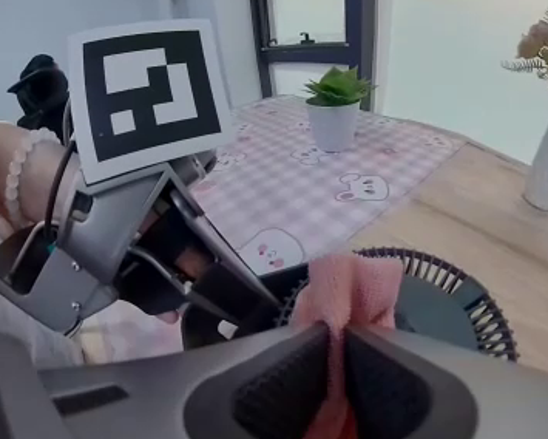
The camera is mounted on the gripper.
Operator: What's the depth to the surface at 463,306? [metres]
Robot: 0.102 metres.
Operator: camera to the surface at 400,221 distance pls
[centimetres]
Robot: 27.3 centimetres.
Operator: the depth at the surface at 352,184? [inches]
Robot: 14.0 inches.
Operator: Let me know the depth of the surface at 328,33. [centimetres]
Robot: 103.3 centimetres.
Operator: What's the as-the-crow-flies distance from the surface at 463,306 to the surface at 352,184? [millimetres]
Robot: 277 millimetres.
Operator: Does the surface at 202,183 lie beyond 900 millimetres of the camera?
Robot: No.
